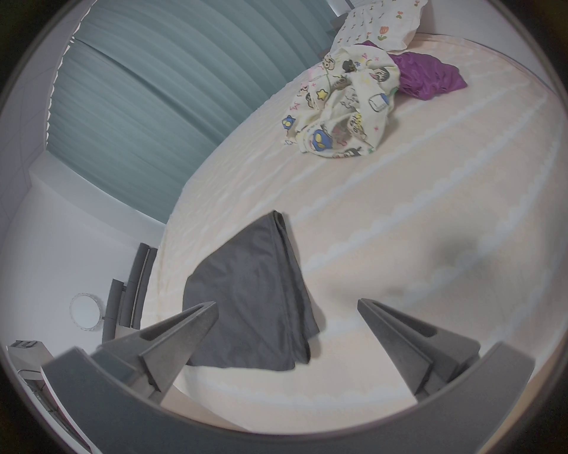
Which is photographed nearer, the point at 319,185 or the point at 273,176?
the point at 319,185

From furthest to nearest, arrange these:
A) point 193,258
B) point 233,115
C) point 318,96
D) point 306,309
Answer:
point 233,115 → point 193,258 → point 318,96 → point 306,309

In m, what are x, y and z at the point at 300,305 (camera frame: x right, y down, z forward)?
(0.019, 0.087, 0.159)

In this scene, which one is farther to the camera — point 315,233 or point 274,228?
point 274,228

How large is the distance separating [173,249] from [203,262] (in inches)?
17.47

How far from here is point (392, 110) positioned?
200 millimetres

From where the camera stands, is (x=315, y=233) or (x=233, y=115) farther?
(x=233, y=115)

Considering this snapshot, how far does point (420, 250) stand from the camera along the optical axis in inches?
4.53

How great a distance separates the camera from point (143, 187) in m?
1.582

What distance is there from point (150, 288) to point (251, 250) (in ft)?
3.016

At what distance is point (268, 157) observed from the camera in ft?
1.255

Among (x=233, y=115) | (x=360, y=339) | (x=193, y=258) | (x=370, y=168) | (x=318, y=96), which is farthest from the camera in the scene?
(x=233, y=115)

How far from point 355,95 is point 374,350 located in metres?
0.325

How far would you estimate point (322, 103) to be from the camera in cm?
23.6

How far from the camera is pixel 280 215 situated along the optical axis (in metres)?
0.241

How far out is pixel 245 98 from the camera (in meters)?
1.101

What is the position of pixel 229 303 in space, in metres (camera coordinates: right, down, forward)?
(-0.085, 0.118, 0.217)

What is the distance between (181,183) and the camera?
5.567 feet

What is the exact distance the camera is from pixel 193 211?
63.4cm

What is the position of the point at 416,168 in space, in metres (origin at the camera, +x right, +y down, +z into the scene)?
(0.163, -0.072, 0.144)

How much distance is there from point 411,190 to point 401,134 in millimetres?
108

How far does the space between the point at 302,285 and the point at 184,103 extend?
172.6 centimetres

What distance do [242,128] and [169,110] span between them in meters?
0.958
